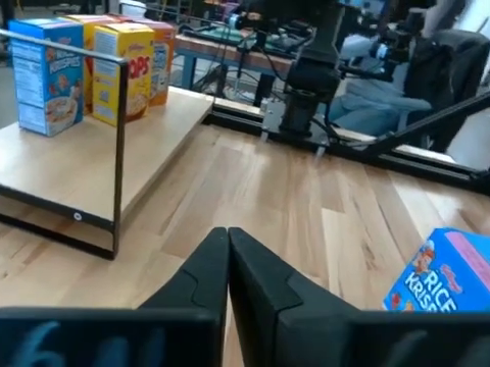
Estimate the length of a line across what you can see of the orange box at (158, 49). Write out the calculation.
Real span ~ 12.3 cm
Edges: (153, 21), (168, 95)
Span in the image = sqrt((168 - 153)**2 + (95 - 21)**2) = 76 px
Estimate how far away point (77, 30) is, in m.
0.38
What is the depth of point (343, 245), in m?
0.39
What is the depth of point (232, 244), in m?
0.09
